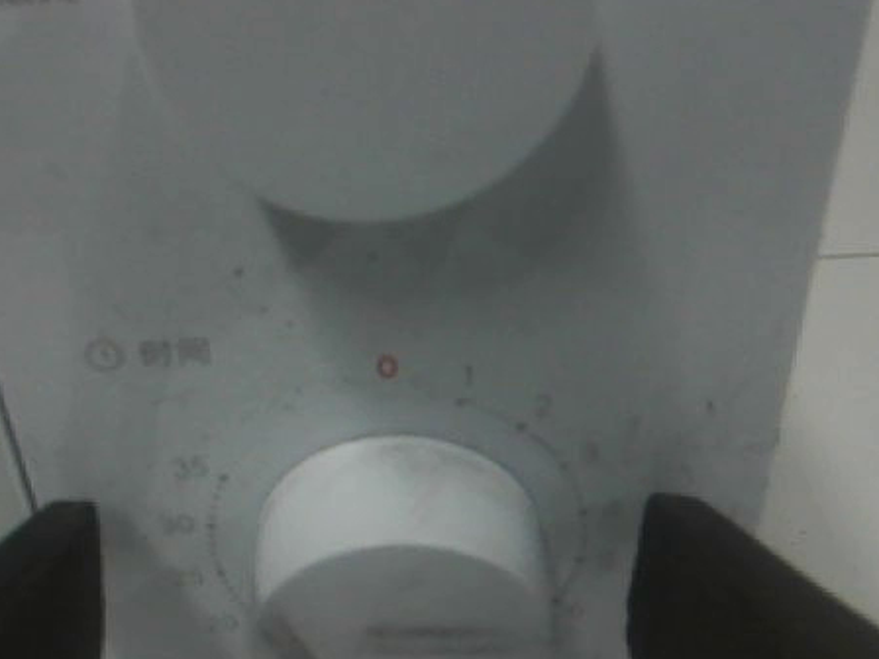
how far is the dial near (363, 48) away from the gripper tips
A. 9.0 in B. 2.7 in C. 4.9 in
B. 2.7 in
